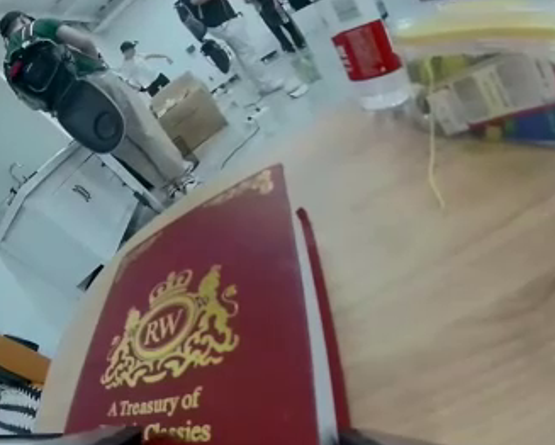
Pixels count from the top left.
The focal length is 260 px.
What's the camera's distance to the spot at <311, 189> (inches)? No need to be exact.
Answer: 9 in.
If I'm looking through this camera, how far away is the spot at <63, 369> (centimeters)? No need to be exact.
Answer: 23 cm.
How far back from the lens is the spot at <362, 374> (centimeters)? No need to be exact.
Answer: 10 cm.
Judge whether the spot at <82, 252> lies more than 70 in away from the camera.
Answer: No.
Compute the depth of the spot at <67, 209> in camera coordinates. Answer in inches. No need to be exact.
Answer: 46 in.
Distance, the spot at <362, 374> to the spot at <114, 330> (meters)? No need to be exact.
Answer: 0.13 m.
